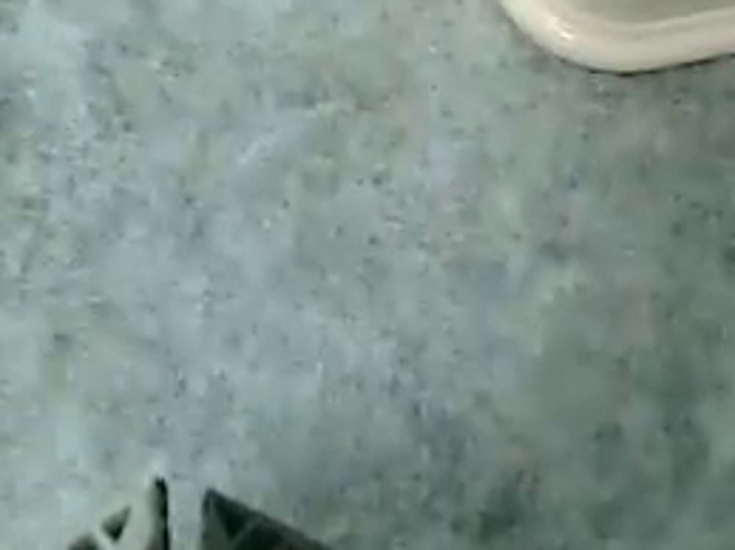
Prompt: What is the depth value of pixel (461, 525) in mm?
Response: In this image, the depth of pixel (461, 525) is roughly 150 millimeters.

Prompt: Check whether the distance from the camera to pixel (444, 233) exceeds 80 millimeters.
Response: yes

Prompt: Work out how far pixel (401, 381) is from the camera's viewpoint. Measure in mm.
Response: Pixel (401, 381) sits 155 millimeters from the camera.

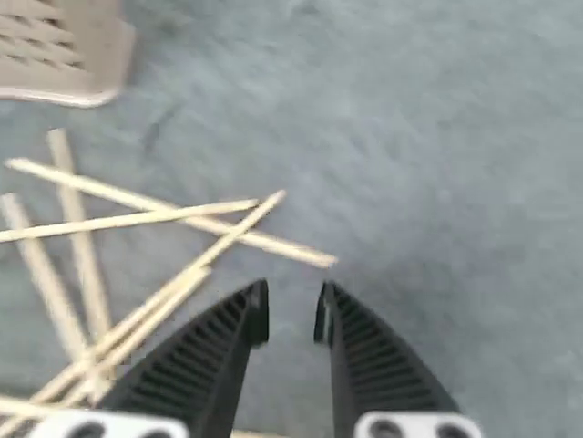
Prompt: What is the depth value of pixel (328, 328) in mm?
Response: In this image, the depth of pixel (328, 328) is roughly 116 millimeters.

Prompt: Check whether the distance from the camera to pixel (382, 378) exceeds 200 millimeters.
Response: no

Prompt: Work out how far pixel (445, 316) is from the camera's viewpoint. Measure in mm.
Response: Pixel (445, 316) sits 246 millimeters from the camera.

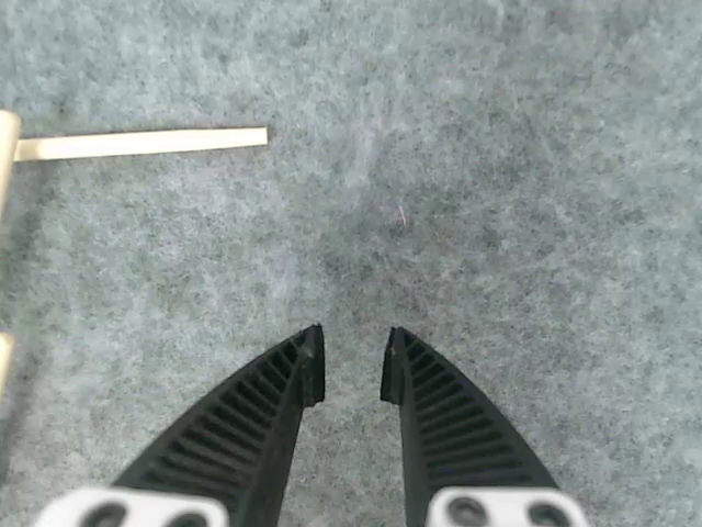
Prompt: What is the depth value of pixel (490, 138) in mm?
Response: In this image, the depth of pixel (490, 138) is roughly 142 millimeters.

Prompt: Check whether the distance from the camera to pixel (224, 236) exceeds 200 millimeters.
Response: no

Prompt: Work out how far pixel (14, 219) is from the camera's viewpoint. Measure in mm.
Response: Pixel (14, 219) sits 142 millimeters from the camera.

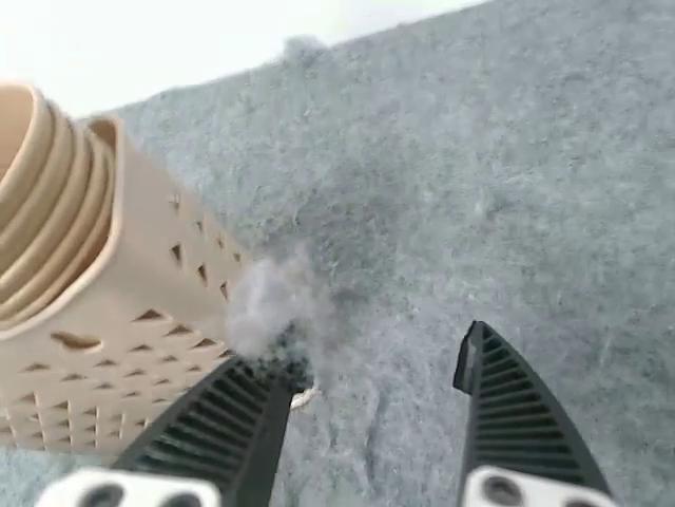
Prompt: What is the depth value of pixel (339, 173) in mm?
Response: In this image, the depth of pixel (339, 173) is roughly 331 millimeters.

Prompt: Check whether the distance from the camera to pixel (191, 421) exceeds 50 millimeters.
Response: yes

Prompt: Work out how far pixel (365, 323) is from the camera's viewpoint. Measure in mm.
Response: Pixel (365, 323) sits 270 millimeters from the camera.

